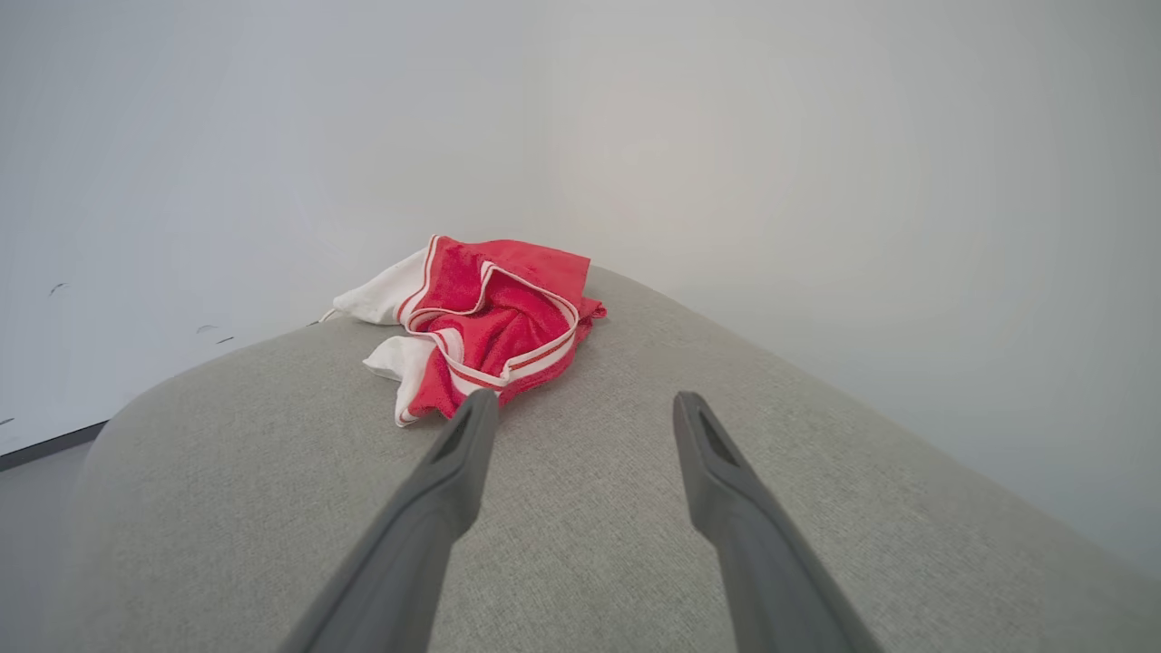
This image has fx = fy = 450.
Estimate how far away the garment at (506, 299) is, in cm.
38.2
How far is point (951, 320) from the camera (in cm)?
42.7
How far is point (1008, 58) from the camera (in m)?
0.34
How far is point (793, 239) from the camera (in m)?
0.54
